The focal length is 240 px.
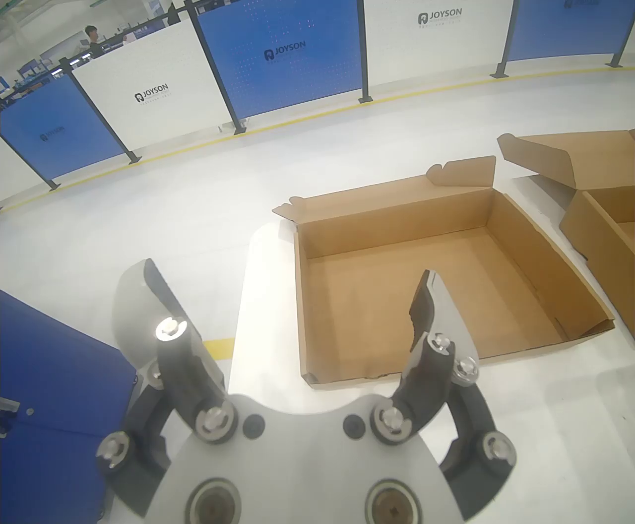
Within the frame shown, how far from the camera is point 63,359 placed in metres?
0.798

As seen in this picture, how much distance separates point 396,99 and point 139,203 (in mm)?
2970

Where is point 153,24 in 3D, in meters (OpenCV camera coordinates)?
(-1.509, -2.342, 2.107)

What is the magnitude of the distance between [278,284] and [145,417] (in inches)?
13.13

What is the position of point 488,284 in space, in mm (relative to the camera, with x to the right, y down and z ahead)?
(255, 30, 323)

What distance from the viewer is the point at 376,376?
0.280 meters

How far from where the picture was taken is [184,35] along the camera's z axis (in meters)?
2.182

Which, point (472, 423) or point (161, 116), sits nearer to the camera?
point (472, 423)

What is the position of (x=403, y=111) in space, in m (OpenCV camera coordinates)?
(1.003, -1.562, 2.392)

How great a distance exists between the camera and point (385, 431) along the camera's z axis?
5.7 centimetres

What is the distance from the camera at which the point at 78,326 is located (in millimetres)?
1439

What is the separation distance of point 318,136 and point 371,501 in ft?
8.902

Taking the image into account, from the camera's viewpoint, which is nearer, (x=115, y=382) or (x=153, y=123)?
(x=115, y=382)

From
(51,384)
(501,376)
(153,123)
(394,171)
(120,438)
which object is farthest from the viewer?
(153,123)

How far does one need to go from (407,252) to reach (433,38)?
312.4 centimetres

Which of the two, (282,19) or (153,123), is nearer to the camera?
(282,19)

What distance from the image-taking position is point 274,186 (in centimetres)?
198.3

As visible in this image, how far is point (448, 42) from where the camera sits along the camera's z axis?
2.252 metres

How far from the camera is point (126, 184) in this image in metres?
2.691

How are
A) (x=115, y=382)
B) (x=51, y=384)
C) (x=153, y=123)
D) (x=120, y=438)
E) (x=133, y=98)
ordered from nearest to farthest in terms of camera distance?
(x=120, y=438)
(x=51, y=384)
(x=115, y=382)
(x=133, y=98)
(x=153, y=123)

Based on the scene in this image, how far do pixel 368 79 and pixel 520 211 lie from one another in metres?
3.017

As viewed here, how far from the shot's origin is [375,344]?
12.07 inches

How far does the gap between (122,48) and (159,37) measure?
44.1 centimetres
